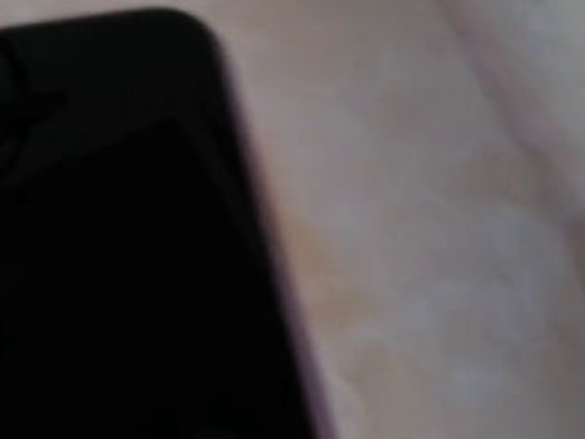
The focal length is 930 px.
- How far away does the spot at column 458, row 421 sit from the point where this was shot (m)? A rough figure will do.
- 0.17 m
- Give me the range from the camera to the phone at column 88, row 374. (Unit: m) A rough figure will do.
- 0.16 m
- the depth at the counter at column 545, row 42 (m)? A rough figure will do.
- 0.21 m
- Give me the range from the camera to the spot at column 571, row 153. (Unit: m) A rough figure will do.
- 0.20 m
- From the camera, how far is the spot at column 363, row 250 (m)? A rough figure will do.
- 0.18 m
